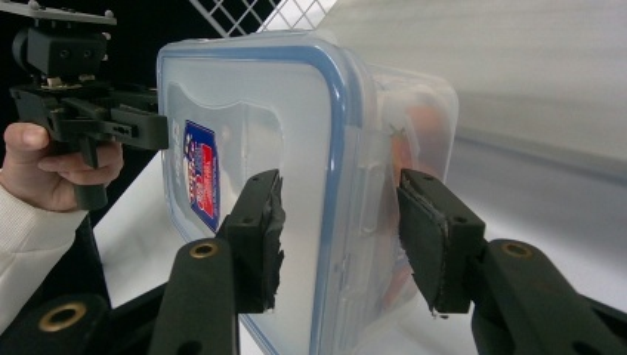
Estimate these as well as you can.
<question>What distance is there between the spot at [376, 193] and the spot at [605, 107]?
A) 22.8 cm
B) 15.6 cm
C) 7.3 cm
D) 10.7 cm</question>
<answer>B</answer>
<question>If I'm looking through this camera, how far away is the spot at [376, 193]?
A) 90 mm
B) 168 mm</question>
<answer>A</answer>
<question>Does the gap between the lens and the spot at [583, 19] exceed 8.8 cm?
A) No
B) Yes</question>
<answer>B</answer>
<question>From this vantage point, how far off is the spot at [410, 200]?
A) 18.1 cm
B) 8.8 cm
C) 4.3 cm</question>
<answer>B</answer>
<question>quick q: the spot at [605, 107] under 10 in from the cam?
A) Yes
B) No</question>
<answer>A</answer>
